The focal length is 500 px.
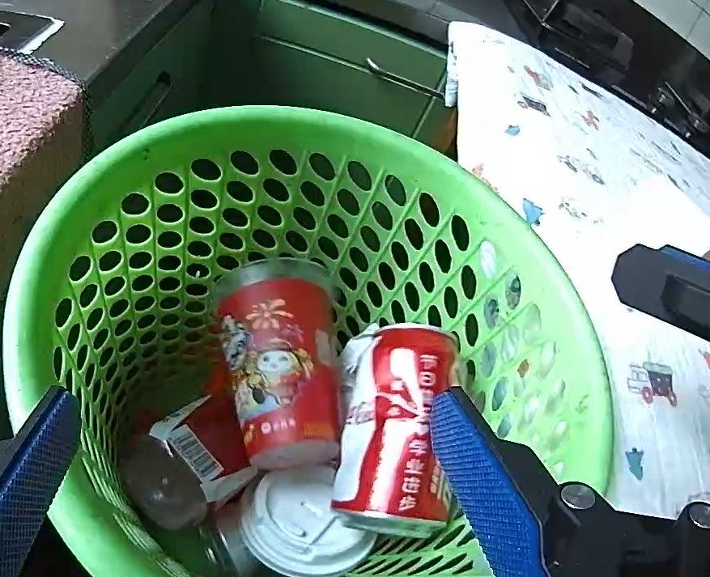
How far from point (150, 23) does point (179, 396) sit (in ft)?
1.015

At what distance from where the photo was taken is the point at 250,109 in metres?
0.250

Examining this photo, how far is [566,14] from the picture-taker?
74.0 cm

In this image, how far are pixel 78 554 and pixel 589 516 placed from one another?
12.8 centimetres

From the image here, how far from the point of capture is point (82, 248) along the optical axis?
0.187m

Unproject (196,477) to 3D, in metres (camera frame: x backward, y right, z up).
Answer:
(-0.253, -0.084, -0.106)

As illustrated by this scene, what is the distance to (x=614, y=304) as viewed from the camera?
295mm

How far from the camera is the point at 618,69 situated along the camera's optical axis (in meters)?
0.782

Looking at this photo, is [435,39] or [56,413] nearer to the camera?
[56,413]

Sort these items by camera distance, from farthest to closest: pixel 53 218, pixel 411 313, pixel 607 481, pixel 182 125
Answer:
pixel 411 313
pixel 182 125
pixel 607 481
pixel 53 218

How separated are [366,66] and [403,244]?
40.2cm

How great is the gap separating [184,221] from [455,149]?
485mm

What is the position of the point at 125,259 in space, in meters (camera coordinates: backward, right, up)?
(-0.234, -0.116, 0.014)

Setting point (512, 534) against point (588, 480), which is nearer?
point (512, 534)

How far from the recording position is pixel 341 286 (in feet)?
1.166

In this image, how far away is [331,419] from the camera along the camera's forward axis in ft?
0.914

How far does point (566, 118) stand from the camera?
0.456m

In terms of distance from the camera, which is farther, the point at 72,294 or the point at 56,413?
the point at 72,294

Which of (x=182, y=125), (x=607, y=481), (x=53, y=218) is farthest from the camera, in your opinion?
(x=182, y=125)

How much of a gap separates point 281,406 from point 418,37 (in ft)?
1.713

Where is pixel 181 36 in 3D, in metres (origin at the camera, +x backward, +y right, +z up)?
(-0.462, -0.177, 0.271)

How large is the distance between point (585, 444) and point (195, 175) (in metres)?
0.237

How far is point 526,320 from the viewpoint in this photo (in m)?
0.274
